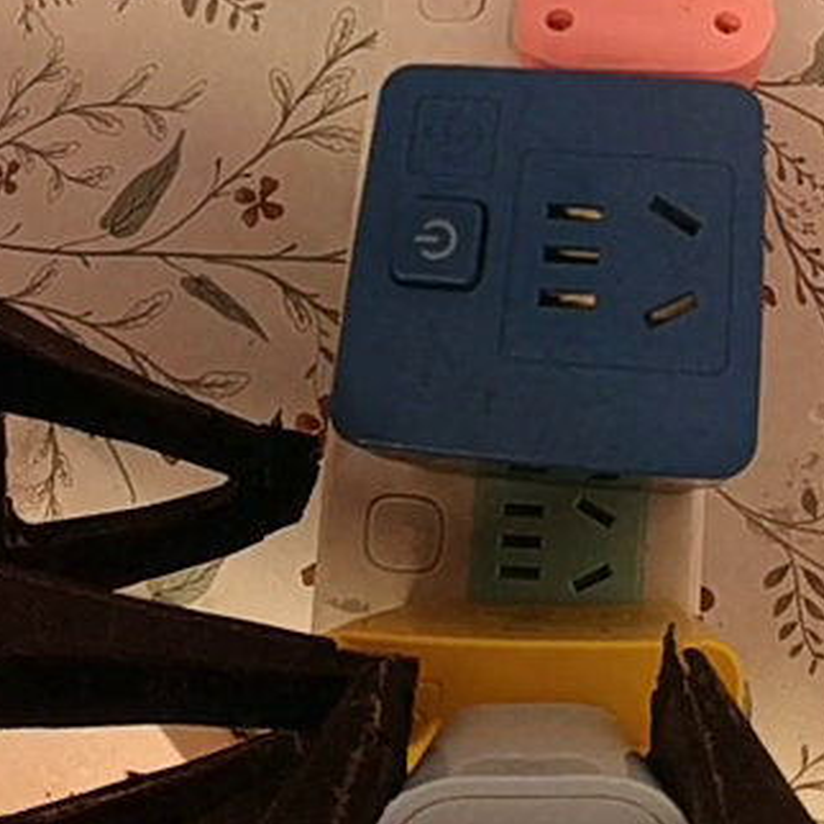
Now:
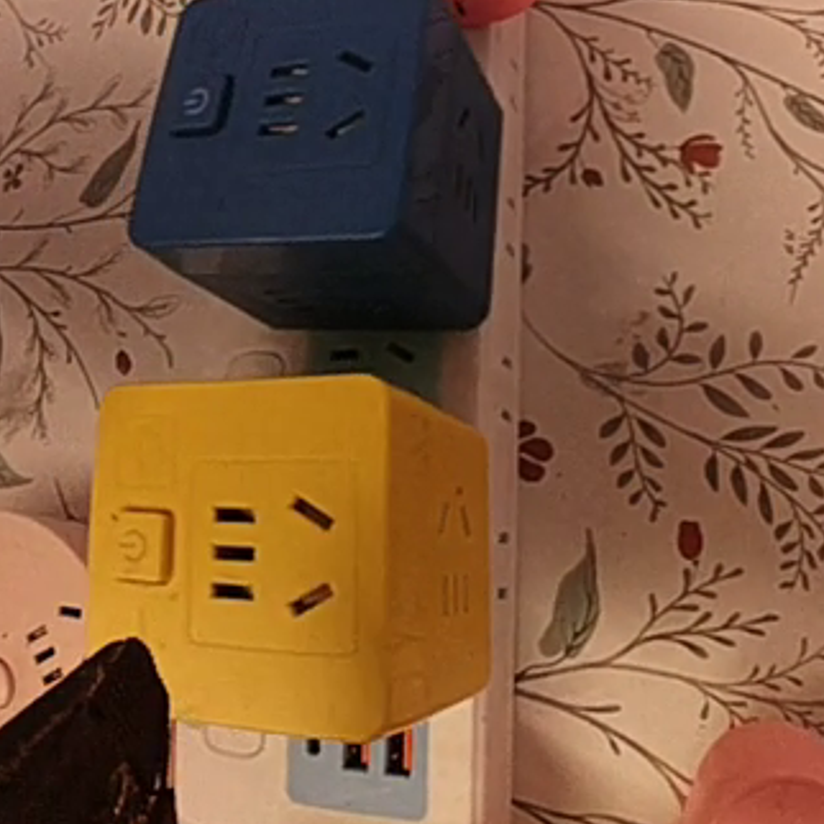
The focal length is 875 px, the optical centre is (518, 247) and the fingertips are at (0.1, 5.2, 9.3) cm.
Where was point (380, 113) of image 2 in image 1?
[719, 298]
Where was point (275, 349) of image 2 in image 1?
[429, 494]
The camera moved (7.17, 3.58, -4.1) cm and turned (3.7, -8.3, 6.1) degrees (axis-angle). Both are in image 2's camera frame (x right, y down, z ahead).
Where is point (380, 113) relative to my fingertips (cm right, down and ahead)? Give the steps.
Match in image 1: (719, 298)
Lens distortion: small
Without the rotation = (719, 298) rotated by (-3.7, 8.3, -6.1) degrees = (867, 329)
Parallax in x = 867 - 380 = 487 px
Pixels from centre = 867 - 518 = 349 px
Depth = (focal length * move right - pixels from centre * move ahead) / parallax = (875 * 7.17 - 349 * (-4.1)) / 487 = (6273.75 - (-1430.9)) / 487 = 7704.65 / 487 = 15.8 cm
Right of the camera = (x - centre x) * depth / focal length = (380 - 518) * 15.8 / 875 = -2.5 cm
Down from the camera = (y - centre y) * depth / focal length = (113 - 247) * 15.8 / 875 = -2.4 cm
Offset = (right, down, depth) - fingertips = (-2.5, -2.4, 15.8) - (0.1, 5.2, 9.3) = (-2.6, -7.6, 6.5) cm
Would the fingertips close on that exact spot? no
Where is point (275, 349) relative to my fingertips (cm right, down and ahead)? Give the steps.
Match in image 1: (429, 494)
Lens distortion: small
Without the rotation = (429, 494) rotated by (-3.7, 8.3, -6.1) degrees = (586, 557)
Parallax in x = 586 - 275 = 311 px
Pixels from centre = 586 - 518 = 68 px
Depth = (focal length * move right - pixels from centre * move ahead) / parallax = (875 * 7.17 - 68 * (-4.1)) / 311 = (6273.75 - (-278.8)) / 311 = 6552.55 / 311 = 21.1 cm
Right of the camera: about -6.1 cm
Down from the camera: about 2.5 cm
Offset = (right, down, depth) - fingertips = (-6.1, 2.5, 21.1) - (0.1, 5.2, 9.3) = (-6.2, -2.7, 11.8) cm
Would the fingertips close on that exact spot? no
